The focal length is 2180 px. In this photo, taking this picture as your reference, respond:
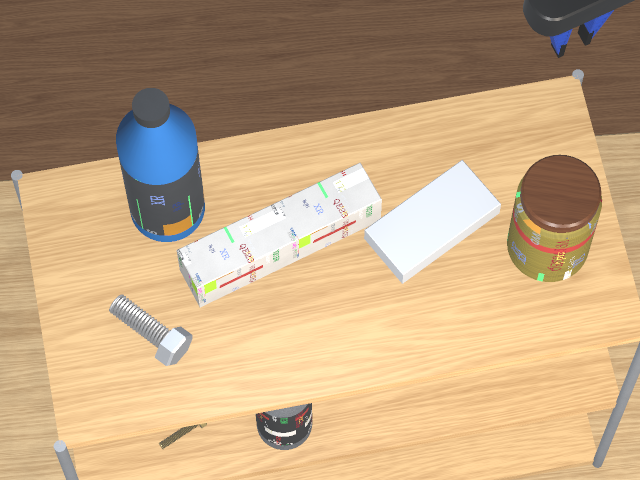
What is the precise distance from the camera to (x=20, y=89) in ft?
10.179

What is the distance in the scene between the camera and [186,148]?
180.4 cm

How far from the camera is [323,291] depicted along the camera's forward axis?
1.920m

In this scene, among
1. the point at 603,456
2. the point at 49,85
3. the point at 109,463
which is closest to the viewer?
the point at 109,463

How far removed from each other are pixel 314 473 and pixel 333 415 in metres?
0.188

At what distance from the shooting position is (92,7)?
10.344ft

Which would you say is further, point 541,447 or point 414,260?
point 541,447

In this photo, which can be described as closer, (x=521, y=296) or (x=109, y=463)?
(x=521, y=296)

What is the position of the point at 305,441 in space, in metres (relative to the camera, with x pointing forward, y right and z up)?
(2.063, -0.014, -0.190)

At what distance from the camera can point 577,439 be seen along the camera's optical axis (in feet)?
7.410

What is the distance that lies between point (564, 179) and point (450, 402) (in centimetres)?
33.5

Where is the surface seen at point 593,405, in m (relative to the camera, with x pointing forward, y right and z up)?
(2.076, 0.260, -0.157)

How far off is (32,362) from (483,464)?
48.6 centimetres

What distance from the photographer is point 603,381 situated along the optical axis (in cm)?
208.5

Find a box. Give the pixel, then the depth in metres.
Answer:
[279,234], 1.889 metres

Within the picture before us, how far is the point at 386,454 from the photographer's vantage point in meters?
2.253

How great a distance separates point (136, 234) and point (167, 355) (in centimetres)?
13.0

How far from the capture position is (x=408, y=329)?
1.907m
